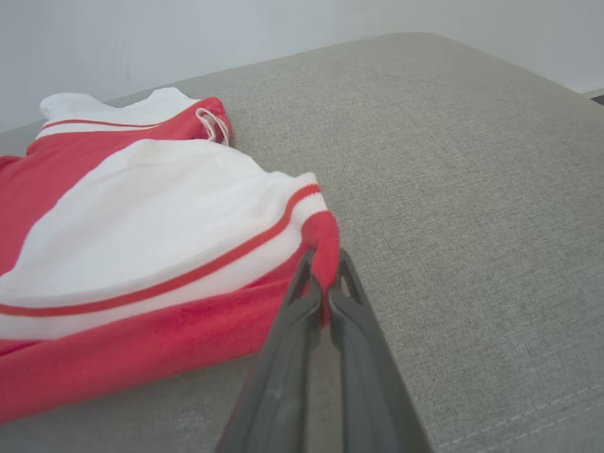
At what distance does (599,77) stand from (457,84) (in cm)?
84.0

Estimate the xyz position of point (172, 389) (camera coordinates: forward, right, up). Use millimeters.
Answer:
(125, -52, -66)

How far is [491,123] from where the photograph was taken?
0.214 m

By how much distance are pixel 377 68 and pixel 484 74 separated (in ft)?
0.341

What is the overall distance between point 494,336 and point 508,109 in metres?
0.193

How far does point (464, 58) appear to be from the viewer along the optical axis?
0.318 meters

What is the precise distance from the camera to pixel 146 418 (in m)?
0.118

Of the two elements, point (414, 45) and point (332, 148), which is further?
point (414, 45)

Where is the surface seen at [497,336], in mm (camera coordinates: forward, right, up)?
(116, 82, -46)

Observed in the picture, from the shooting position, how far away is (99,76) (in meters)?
0.575

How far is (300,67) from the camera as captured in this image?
14.15 inches

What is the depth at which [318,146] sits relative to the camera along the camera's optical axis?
0.225m

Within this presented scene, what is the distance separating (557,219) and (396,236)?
0.284 feet

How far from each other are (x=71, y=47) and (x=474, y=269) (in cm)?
68.5

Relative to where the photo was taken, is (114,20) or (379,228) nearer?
(379,228)

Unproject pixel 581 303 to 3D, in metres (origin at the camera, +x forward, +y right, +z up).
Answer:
(0.117, 0.122, -0.033)

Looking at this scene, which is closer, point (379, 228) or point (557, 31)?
point (379, 228)

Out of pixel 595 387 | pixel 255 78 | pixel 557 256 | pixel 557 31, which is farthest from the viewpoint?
pixel 557 31

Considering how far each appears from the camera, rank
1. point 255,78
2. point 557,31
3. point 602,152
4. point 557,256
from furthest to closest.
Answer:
1. point 557,31
2. point 255,78
3. point 602,152
4. point 557,256

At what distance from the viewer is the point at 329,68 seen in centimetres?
33.9

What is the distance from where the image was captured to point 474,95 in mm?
249

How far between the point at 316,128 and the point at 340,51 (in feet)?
0.687

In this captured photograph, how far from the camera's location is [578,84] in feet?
2.402
